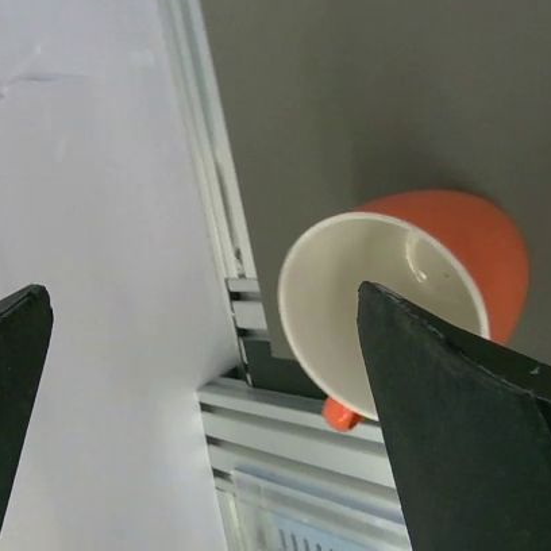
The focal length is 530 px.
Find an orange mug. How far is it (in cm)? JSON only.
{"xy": [442, 247], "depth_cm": 17.2}
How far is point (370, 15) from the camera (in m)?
0.271
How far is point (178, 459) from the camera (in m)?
0.431
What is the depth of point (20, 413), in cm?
12.6
